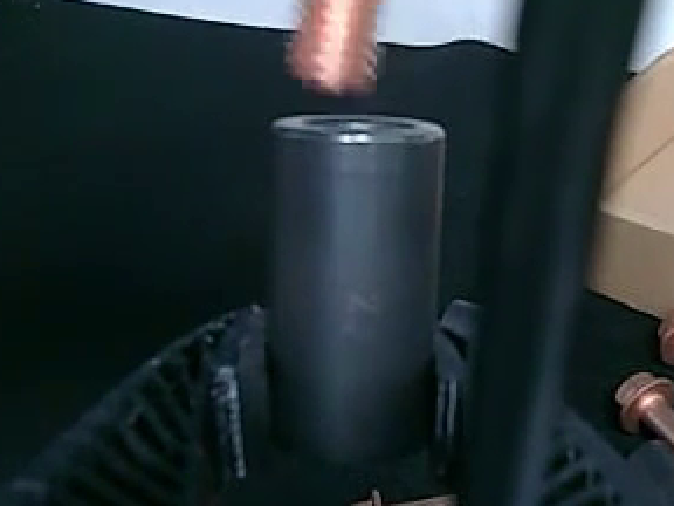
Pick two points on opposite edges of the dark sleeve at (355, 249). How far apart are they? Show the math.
Real size ≈ 3.9 cm
Opposite edges: (350, 463), (359, 116)
Apparent size = √((359 − 350)² + (463 − 116)²) = 347 px
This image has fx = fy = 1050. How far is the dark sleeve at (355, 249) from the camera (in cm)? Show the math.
Distance from the camera = focal length × real size ÷ apparent size = 1050 × 3.9 ÷ 347 = 11.8 cm
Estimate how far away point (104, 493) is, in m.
0.09
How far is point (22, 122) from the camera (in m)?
0.54
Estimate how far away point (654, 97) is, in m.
0.42
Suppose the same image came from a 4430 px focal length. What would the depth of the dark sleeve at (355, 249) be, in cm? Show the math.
Distance from the camera = focal length × real size ÷ apparent size = 4430 × 3.9 ÷ 347 = 49.8 cm
